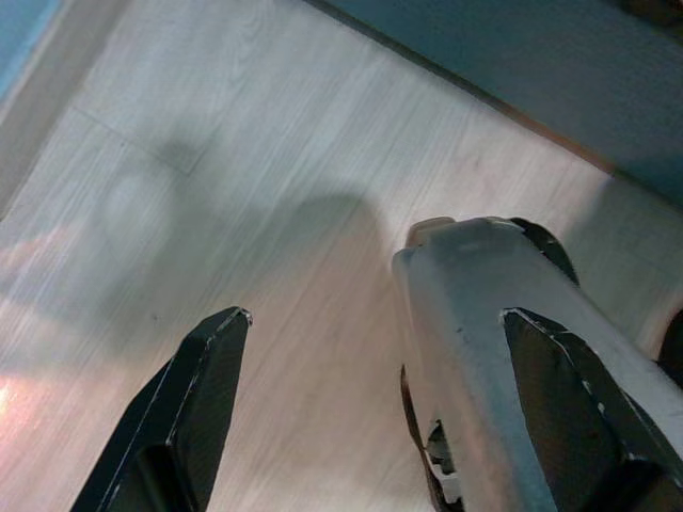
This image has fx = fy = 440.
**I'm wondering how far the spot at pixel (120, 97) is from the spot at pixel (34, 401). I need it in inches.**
About 14.1 inches.

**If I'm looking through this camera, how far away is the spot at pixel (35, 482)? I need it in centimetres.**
About 47.4 centimetres.

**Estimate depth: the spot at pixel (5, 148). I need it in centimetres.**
About 46.7 centimetres.

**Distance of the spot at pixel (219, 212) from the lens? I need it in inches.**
About 19.5 inches.

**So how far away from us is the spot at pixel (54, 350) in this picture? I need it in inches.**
About 19.1 inches.

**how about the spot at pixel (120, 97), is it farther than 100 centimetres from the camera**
No.

